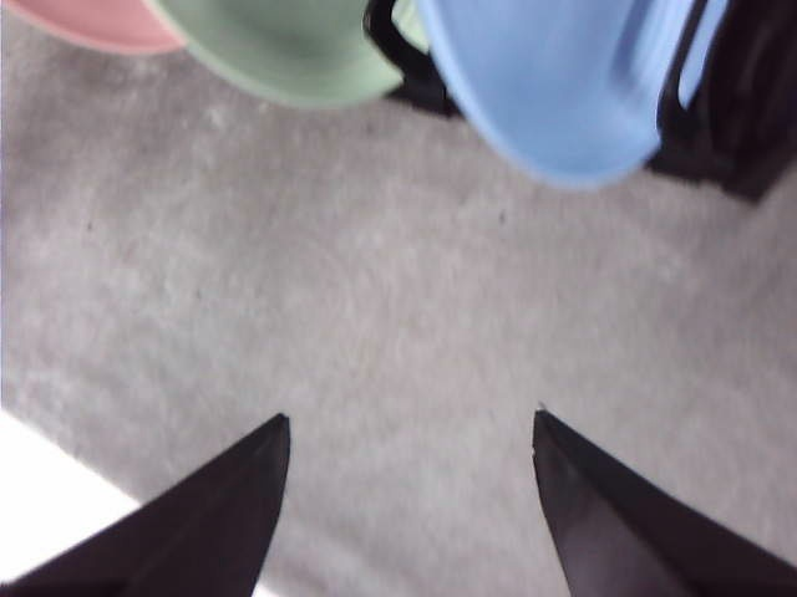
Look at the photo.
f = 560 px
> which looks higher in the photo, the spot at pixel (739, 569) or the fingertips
the fingertips
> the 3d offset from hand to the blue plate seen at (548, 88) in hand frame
right: 5.7 centimetres, up: 6.8 centimetres, forward: 14.4 centimetres
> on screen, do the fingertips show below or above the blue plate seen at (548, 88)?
below
